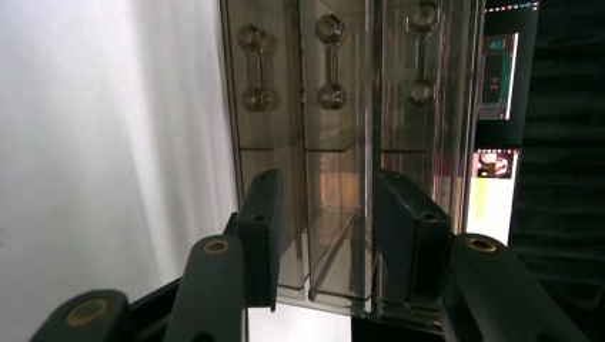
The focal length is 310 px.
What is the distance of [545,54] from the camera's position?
1.03 metres

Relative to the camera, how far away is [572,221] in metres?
1.17

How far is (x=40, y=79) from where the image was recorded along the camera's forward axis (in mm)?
75

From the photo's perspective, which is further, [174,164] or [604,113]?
[604,113]

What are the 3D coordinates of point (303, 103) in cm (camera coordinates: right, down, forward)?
(0.1, -2.9, 13.4)

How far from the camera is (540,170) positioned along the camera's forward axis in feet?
3.75

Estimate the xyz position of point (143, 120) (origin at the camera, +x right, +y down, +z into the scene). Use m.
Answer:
(-0.053, -0.017, 0.104)

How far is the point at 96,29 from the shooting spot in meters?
0.09

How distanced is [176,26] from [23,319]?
101mm

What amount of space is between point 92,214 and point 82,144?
20mm

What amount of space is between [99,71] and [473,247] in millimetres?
107

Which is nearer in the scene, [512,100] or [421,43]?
[421,43]

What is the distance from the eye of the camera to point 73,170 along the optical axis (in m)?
0.08

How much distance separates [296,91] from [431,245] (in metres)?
0.09

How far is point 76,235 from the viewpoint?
0.279 ft

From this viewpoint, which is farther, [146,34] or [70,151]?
[146,34]

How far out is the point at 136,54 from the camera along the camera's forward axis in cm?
10.0
